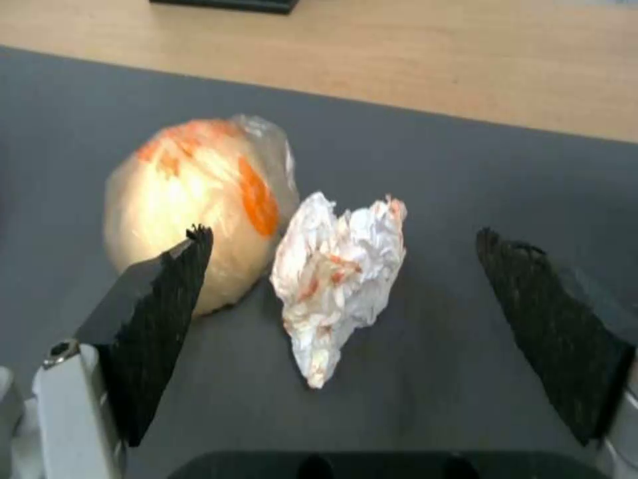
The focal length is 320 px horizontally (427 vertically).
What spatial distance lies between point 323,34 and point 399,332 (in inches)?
11.47

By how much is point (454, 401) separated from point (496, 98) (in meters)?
0.237

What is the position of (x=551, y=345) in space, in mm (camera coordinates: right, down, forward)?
(63, 22, 87)

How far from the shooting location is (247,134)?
17.3 centimetres

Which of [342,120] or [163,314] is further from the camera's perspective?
[342,120]

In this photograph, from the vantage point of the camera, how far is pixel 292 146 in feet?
0.809

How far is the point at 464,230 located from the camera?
0.204m

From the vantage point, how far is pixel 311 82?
0.304 m

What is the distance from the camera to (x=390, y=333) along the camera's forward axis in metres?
0.168

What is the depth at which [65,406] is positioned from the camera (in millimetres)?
62

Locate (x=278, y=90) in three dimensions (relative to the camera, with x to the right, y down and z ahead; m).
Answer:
(-0.037, -0.101, 0.290)

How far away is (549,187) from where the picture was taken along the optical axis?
9.12 inches

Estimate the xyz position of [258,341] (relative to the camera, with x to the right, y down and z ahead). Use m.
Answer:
(-0.031, 0.039, 0.164)

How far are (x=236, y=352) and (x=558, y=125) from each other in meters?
0.299

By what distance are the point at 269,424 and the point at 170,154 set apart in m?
0.100

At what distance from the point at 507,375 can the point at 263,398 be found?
0.389ft

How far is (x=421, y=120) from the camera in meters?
0.265

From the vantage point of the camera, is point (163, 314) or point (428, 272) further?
point (428, 272)

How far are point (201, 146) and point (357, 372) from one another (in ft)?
0.358

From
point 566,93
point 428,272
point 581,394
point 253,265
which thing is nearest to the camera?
point 581,394

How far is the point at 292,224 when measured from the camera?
6.04 inches

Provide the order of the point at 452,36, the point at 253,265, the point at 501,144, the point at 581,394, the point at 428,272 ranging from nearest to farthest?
1. the point at 581,394
2. the point at 253,265
3. the point at 428,272
4. the point at 501,144
5. the point at 452,36

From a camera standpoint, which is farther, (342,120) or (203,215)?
(342,120)
